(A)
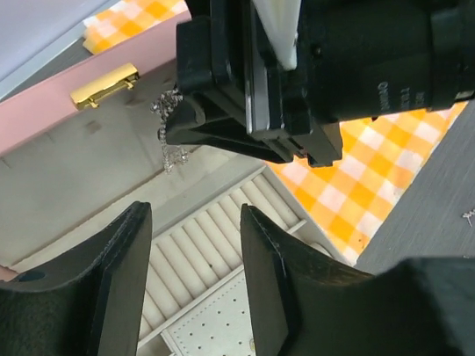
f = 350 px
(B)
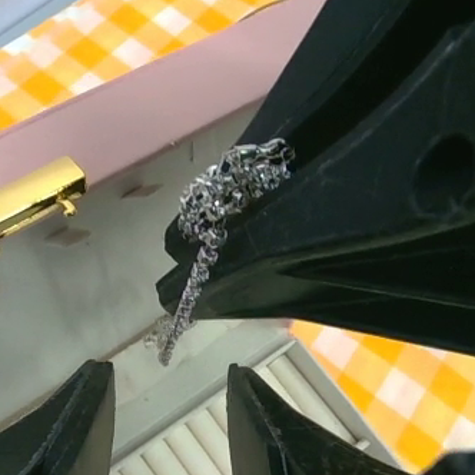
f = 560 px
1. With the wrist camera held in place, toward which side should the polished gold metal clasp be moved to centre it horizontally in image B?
right
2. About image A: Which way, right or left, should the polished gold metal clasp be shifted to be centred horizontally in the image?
right
